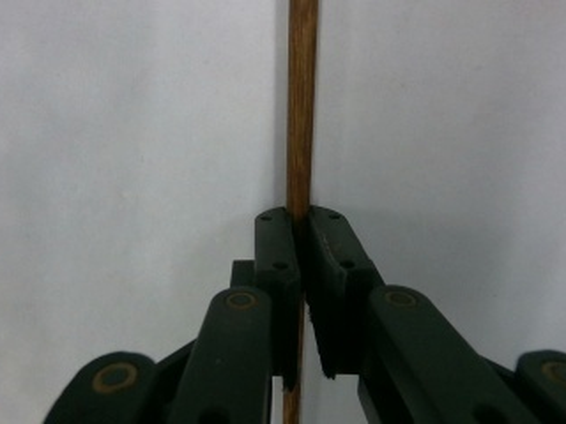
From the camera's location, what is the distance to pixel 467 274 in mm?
114

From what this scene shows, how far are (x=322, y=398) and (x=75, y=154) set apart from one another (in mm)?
99

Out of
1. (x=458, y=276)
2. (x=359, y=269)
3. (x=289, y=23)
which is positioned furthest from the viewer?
(x=458, y=276)

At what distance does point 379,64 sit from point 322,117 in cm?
1.9

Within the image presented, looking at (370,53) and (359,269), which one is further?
(370,53)

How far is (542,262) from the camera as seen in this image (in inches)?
4.47

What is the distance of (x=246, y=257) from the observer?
11.0 centimetres

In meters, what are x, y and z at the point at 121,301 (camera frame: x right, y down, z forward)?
(-0.048, 0.027, 0.112)

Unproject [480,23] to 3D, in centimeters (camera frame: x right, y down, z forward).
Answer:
(4.8, -4.6, 9.5)

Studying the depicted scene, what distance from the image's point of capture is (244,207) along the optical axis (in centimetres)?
10.6

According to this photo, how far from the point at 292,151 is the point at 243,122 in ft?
0.049

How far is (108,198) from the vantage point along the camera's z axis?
0.104 meters

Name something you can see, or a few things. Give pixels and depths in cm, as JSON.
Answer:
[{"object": "chopstick", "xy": [301, 106], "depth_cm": 9.8}]

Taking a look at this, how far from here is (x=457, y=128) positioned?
10.2 centimetres

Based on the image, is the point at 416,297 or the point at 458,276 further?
the point at 458,276

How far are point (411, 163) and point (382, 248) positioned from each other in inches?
0.98

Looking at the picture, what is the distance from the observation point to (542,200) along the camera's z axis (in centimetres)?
10.8

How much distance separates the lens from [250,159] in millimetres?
102
